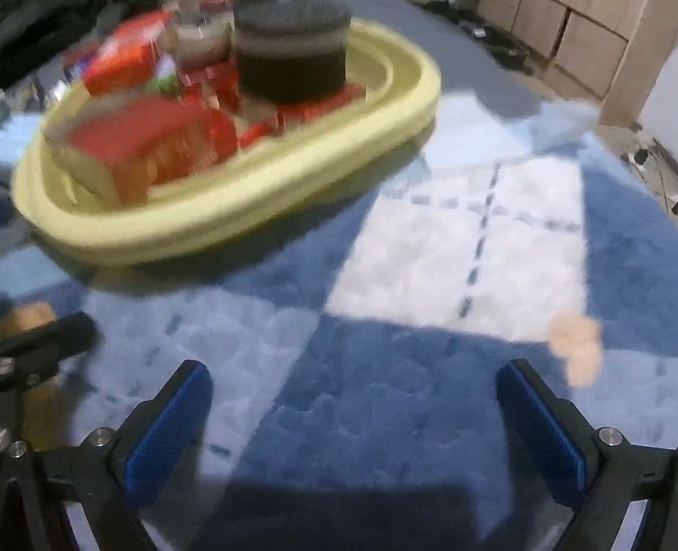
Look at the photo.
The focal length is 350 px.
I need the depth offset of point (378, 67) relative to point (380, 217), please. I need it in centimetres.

5.5 centimeters

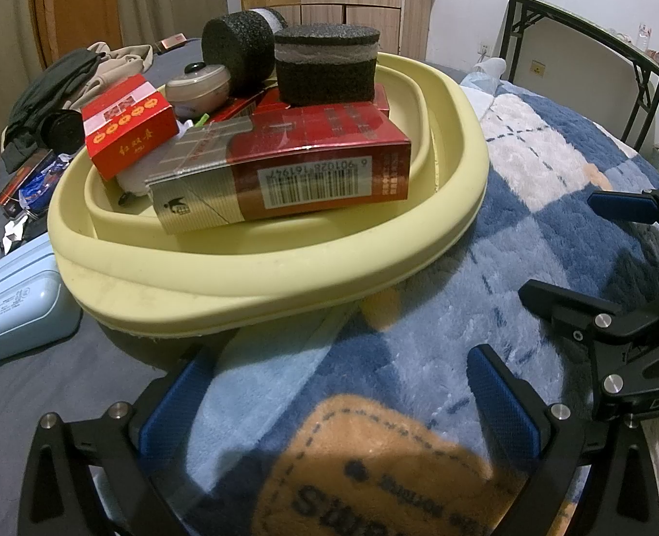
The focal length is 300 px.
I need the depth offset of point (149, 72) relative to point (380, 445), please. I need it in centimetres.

24.3 centimeters

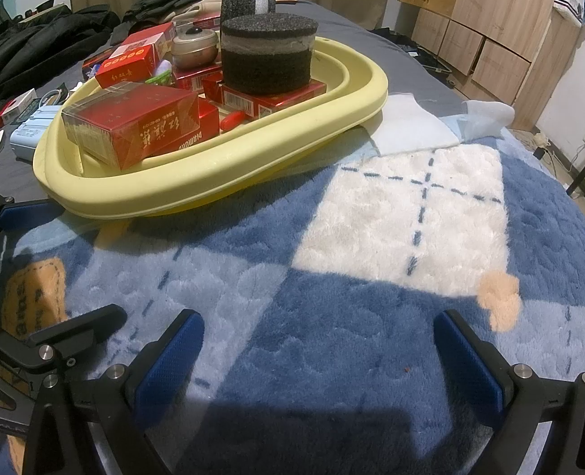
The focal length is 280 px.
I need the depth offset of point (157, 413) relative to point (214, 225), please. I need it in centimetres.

-7.4 centimeters

